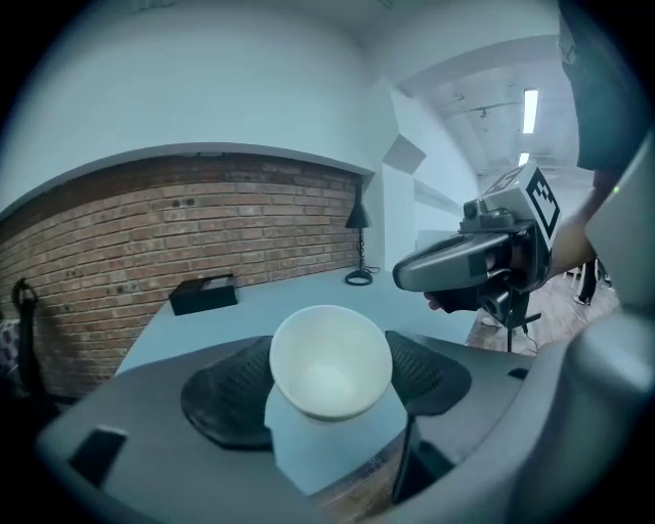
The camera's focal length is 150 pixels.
Q1. How much distance separates the camera from the point at (255, 203)? Round it.
A1. around 0.72 metres

Q2. What is the distance between the camera and the point at (342, 273)? Round it.
A2. around 0.94 metres

Q3. What's the camera's distance to the point at (442, 223)? Round it.
A3. around 2.10 metres

Q4. Out of the point at (453, 146) and the point at (189, 267), which one is the farther away?
A4. the point at (453, 146)

Q5. Between the point at (279, 261) and the point at (243, 351), which is at greater depth?
A5. the point at (279, 261)

